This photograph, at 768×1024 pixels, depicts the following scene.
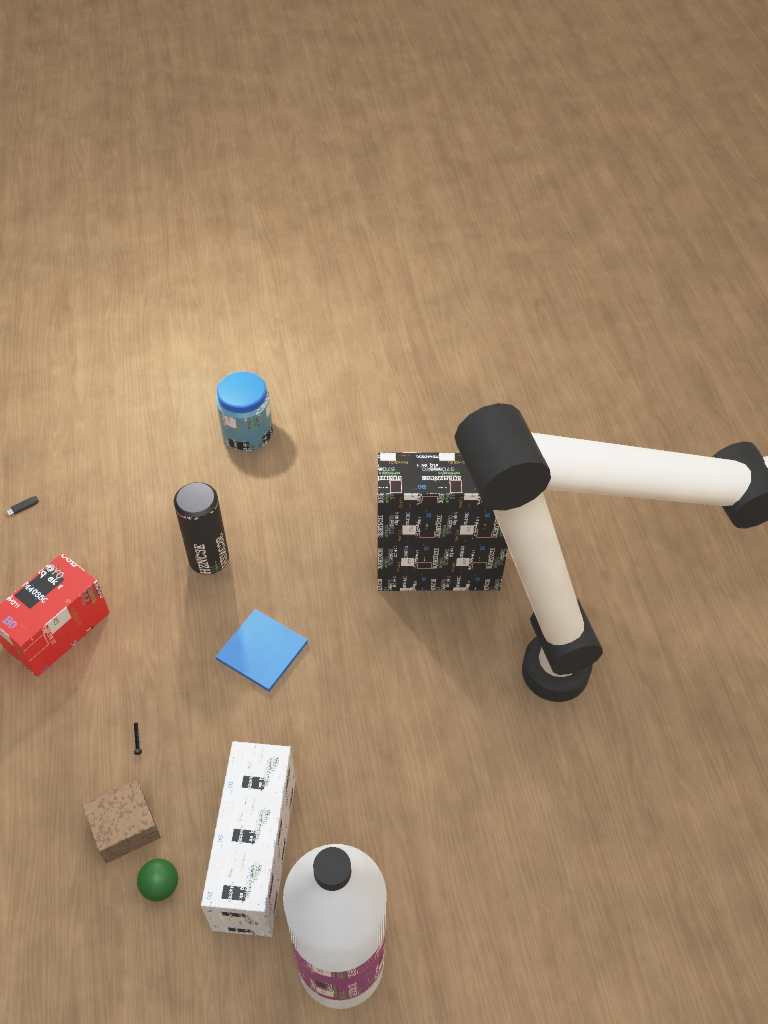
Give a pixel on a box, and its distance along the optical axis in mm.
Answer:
(50,614), 1231 mm

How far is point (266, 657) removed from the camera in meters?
1.278

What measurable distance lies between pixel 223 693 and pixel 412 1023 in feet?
1.391

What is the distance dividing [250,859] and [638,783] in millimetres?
451

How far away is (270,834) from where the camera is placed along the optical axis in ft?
3.487

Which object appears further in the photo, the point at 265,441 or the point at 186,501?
the point at 265,441

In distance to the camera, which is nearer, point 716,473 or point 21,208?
point 716,473

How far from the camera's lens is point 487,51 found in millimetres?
2103

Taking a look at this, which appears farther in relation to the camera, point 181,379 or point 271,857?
point 181,379

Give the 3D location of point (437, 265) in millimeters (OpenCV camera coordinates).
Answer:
(88, -405, 1719)

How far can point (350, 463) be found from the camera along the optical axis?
146.9 centimetres

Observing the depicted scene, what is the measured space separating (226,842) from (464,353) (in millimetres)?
840

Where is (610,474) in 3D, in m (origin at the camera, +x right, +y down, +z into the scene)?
(0.203, -0.034, 0.936)

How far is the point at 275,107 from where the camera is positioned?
1.981m

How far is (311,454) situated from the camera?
4.851 ft

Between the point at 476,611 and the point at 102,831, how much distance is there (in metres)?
0.515

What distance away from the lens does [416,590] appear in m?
1.345

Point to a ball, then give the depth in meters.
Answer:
(157, 879), 1.085 meters

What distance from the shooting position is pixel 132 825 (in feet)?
3.674
